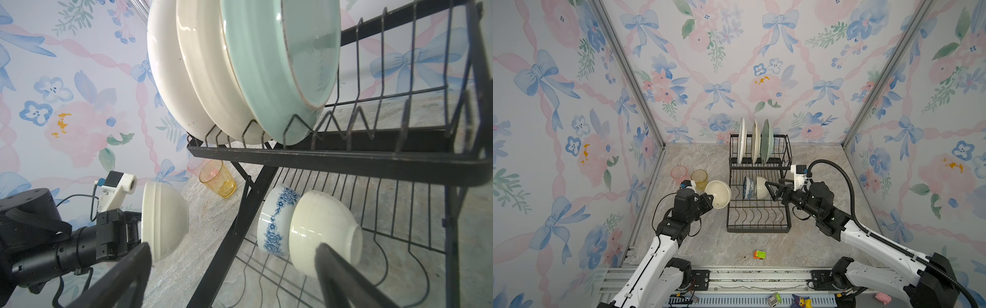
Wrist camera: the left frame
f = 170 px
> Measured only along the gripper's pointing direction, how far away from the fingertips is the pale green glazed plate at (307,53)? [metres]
0.114
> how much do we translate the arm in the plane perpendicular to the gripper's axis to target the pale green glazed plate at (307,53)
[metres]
0.069 to the right and 0.094 up
